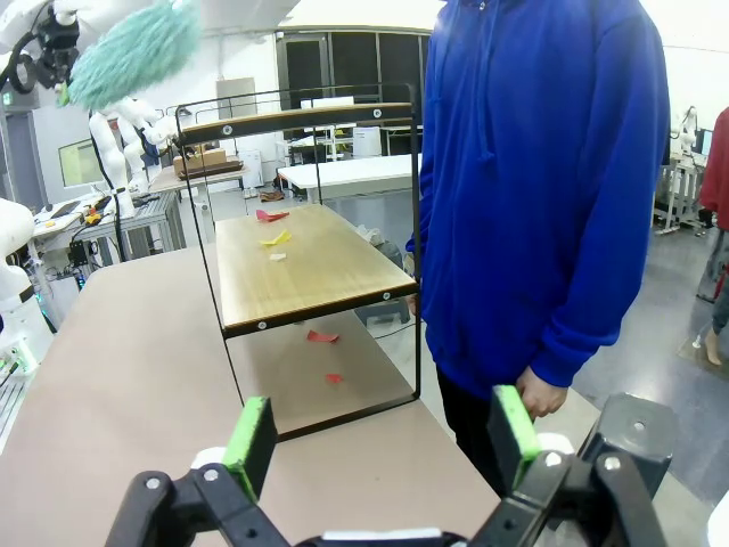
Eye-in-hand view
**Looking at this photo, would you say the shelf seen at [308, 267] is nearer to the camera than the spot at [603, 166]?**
No

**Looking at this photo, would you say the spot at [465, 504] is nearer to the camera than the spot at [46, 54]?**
Yes

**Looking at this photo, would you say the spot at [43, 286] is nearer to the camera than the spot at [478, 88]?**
No

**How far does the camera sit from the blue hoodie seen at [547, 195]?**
16.4 inches

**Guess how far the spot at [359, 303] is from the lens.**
16.2 inches

